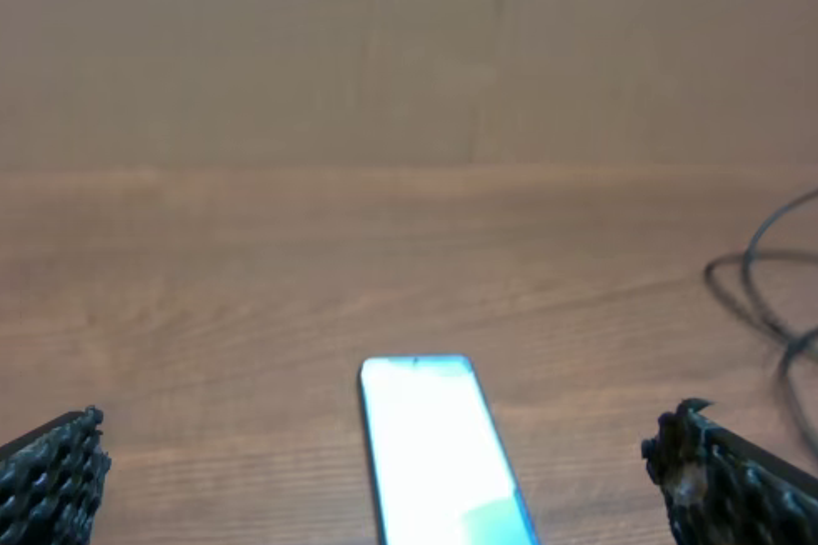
Operator: What is the projected distance from the fingertips to the phone near <452, 507> along the approach direction?
Robot: 12.3 cm
Operator: teleop check: sideways distance from claw to the phone near <452, 507>?
Robot: right: 4.7 cm
Operator: I'm the arm. In my wrist camera, how far is the phone near <452, 507> above or below where I'm pointing?
Robot: down: 17.2 cm
